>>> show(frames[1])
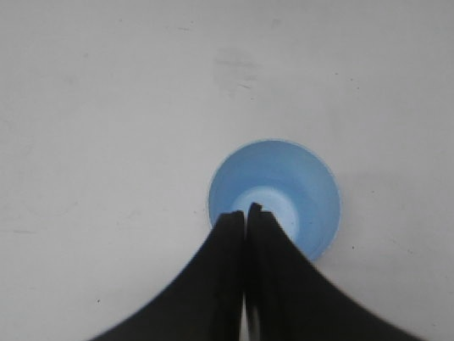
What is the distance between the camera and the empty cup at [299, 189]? Approximately 28.9 centimeters
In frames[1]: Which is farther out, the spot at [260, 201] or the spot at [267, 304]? The spot at [260, 201]
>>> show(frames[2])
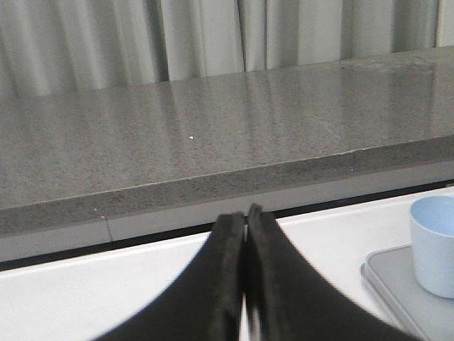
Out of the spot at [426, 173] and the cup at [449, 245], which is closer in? The cup at [449, 245]
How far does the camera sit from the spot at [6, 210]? Approximately 57.8 centimeters
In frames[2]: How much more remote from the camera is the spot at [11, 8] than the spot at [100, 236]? Approximately 40.5 centimeters
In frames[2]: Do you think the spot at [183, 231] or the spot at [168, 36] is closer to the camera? The spot at [183, 231]
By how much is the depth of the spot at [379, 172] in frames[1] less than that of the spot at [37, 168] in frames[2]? 36.7 centimeters
